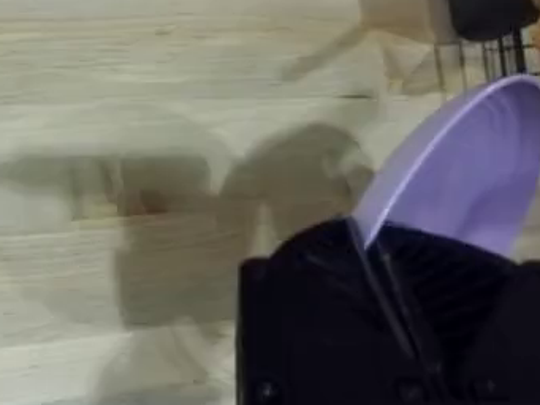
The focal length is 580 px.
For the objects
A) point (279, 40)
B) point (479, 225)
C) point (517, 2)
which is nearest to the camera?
point (479, 225)

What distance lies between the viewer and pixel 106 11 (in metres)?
0.454

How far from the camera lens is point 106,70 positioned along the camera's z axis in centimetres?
45.2

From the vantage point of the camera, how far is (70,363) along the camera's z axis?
0.435 m

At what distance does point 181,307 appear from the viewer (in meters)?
0.465

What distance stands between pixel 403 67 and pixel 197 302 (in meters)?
0.283

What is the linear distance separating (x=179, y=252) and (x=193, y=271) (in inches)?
0.78

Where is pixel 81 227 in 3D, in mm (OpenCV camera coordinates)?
(-148, 19, 441)

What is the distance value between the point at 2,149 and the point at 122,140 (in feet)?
0.298

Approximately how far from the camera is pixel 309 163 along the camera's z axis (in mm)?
506

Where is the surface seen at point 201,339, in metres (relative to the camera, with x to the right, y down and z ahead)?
(-0.056, 0.112, 0.470)

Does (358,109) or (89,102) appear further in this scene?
(358,109)

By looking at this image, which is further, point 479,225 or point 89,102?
point 89,102

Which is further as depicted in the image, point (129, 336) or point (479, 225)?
point (129, 336)

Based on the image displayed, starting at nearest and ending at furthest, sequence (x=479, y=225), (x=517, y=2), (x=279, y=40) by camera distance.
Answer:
(x=479, y=225)
(x=517, y=2)
(x=279, y=40)

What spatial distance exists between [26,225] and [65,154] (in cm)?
6.2

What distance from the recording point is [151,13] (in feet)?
1.527

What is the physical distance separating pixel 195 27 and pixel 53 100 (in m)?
0.131

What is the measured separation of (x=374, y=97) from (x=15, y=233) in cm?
32.7

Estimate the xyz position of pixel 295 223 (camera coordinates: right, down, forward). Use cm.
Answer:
(2.1, 1.8, 50.0)

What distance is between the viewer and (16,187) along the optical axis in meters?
0.427

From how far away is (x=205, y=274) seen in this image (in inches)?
18.60

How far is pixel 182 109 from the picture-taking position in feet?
1.545
